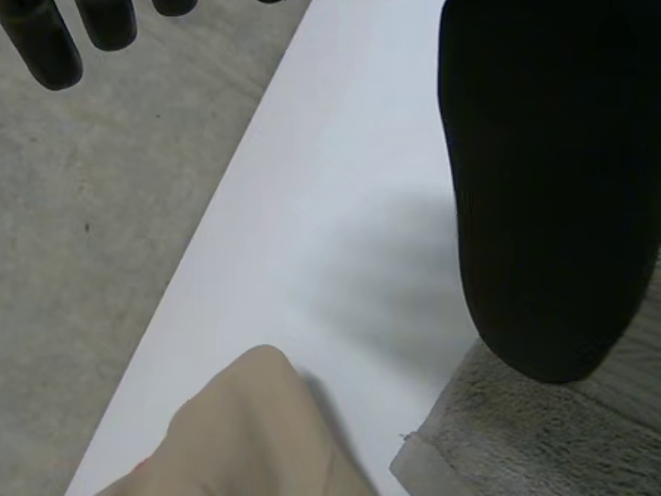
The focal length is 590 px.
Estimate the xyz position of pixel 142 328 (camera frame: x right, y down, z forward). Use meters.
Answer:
(-0.195, 0.083, 0.595)

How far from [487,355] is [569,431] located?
46 mm

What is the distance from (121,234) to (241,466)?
39.6 centimetres

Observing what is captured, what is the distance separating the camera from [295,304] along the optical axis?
372mm

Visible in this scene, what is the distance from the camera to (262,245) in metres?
0.452

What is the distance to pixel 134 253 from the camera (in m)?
0.580

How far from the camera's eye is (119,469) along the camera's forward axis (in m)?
0.491

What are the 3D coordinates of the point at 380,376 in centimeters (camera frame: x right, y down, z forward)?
(2.3, 6.0, 28.2)

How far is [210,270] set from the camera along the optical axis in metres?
0.518

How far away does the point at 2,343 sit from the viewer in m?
0.531

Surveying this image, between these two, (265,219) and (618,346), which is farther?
(265,219)

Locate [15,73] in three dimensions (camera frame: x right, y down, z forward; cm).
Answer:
(-28.5, -15.8, 49.9)

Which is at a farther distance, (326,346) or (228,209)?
(228,209)

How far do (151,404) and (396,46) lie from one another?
352 mm

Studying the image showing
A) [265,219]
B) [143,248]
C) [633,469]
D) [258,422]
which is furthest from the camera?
[143,248]

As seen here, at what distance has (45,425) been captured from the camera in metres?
0.563

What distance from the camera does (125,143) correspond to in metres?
0.558

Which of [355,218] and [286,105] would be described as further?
[286,105]

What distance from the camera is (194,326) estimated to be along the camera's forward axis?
0.493 m

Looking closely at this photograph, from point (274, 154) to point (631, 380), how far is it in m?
0.376

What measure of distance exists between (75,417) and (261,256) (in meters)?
0.293

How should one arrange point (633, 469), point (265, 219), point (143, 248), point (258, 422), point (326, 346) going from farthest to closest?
point (143, 248)
point (265, 219)
point (326, 346)
point (258, 422)
point (633, 469)
